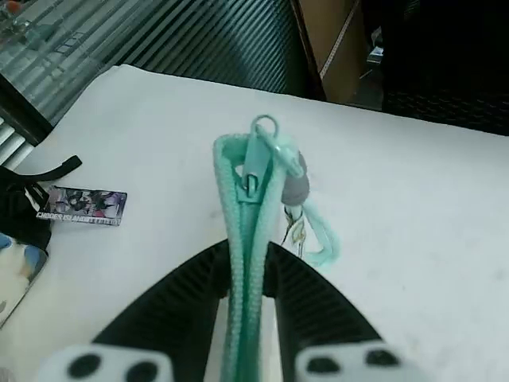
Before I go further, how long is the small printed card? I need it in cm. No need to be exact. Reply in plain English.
Around 9 centimeters, longest side.
